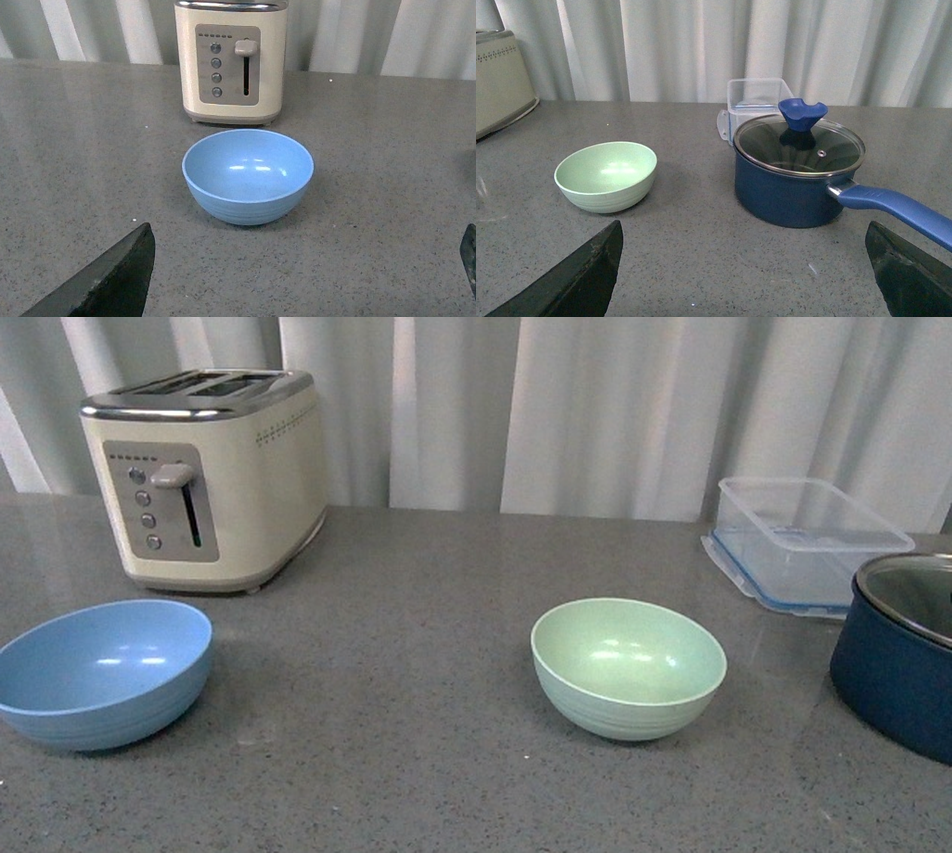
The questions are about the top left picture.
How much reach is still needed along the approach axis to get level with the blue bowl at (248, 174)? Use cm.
~29.6 centimetres
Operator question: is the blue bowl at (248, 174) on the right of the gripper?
No
